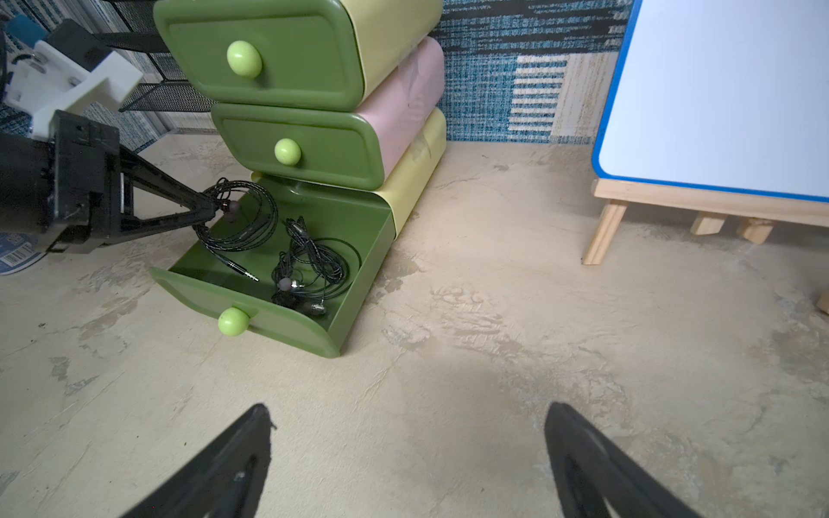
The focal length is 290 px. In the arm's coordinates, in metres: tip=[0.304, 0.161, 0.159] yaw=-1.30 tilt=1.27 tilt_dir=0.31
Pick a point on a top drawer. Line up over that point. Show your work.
Top drawer: pixel (272, 52)
Going straight down, the gripper lands at: (433, 503)
Error right in the image ≈ -0.107 m
Error up in the image ≈ 0.236 m
Image right, in the arm's axes = (cos(yaw), sin(yaw)) = (cos(-1.30), sin(-1.30)) = (0.267, -0.964)
Image up, in the arm's axes = (-sin(yaw), cos(yaw)) = (0.964, 0.267)
Move = error right × image right + error up × image up = -0.107 × (0.267, -0.964) + 0.236 × (0.964, 0.267) = (0.199, 0.166) m
Goal = tip + move = (0.304, 0.161) + (0.199, 0.166) = (0.503, 0.327) m
Length of the move = √(0.199² + 0.166²) = 0.259 m
Lined up already (within 0.02 m)? 0.259 ≥ 0.02, so no
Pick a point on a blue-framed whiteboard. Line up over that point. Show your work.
Blue-framed whiteboard: pixel (715, 117)
Going straight down, the gripper lands at: (433, 503)
Error right in the image ≈ 0.228 m
Error up in the image ≈ 0.195 m
Image right, in the arm's axes = (cos(yaw), sin(yaw)) = (cos(-1.30), sin(-1.30)) = (0.267, -0.964)
Image up, in the arm's axes = (-sin(yaw), cos(yaw)) = (0.964, 0.267)
Move = error right × image right + error up × image up = 0.228 × (0.267, -0.964) + 0.195 × (0.964, 0.267) = (0.249, -0.168) m
Goal = tip + move = (0.304, 0.161) + (0.249, -0.168) = (0.553, -0.007) m
Length of the move = √(0.249² + (-0.168)²) = 0.300 m
Lined up already (within 0.02 m)? 0.300 ≥ 0.02, so no
